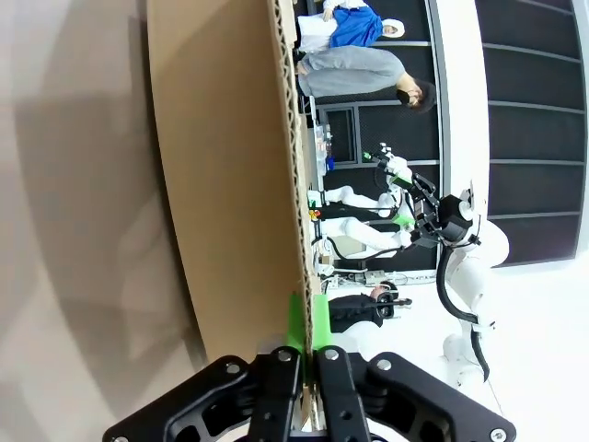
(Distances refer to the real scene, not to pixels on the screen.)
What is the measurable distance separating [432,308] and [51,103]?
494.4cm

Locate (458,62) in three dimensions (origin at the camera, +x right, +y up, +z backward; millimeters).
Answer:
(2236, 2227, -3771)

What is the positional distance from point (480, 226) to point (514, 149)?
15.270ft

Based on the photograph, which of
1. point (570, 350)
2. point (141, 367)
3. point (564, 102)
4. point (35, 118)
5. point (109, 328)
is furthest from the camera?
point (564, 102)

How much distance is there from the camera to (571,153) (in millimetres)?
3949

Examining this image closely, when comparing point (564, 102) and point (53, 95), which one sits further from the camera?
point (564, 102)

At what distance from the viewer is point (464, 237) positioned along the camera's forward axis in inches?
24.76

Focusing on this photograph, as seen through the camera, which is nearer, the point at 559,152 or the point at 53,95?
the point at 53,95

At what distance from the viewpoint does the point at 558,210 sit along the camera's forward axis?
429.0 cm

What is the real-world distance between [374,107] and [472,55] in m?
1.638

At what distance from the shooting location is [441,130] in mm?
4141

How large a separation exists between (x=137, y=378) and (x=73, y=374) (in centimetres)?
6.5

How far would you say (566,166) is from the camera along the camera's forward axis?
4.032 meters

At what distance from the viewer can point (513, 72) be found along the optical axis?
12.152 ft

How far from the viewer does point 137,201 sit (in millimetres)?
221

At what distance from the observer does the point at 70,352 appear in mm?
143

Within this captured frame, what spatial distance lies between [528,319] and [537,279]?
3.456ft

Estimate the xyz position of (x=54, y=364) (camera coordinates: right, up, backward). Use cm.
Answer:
(-12.4, -7.1, -13.0)

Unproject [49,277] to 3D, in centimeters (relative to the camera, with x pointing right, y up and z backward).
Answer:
(-12.5, -2.6, -13.6)

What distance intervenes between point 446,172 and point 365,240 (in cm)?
296.9

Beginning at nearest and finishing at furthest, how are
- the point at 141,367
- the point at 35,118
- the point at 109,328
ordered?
the point at 35,118 → the point at 109,328 → the point at 141,367

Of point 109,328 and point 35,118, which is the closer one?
point 35,118

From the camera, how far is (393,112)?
4.300 meters
